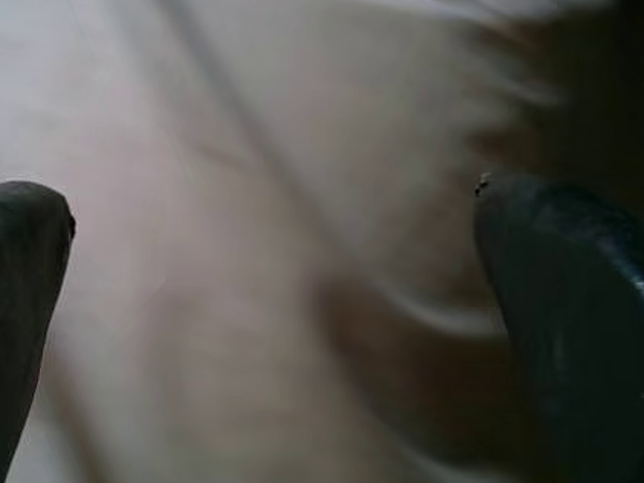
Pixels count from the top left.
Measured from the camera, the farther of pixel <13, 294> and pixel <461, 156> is pixel <461, 156>.
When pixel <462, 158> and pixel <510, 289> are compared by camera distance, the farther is pixel <462, 158>.
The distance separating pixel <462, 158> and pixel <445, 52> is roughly 1.4 in.
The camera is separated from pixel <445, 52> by 7.7 in.
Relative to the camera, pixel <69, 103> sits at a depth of 7.5 in.
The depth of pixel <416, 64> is 7.5 in.
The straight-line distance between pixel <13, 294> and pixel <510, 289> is 2.7 in.
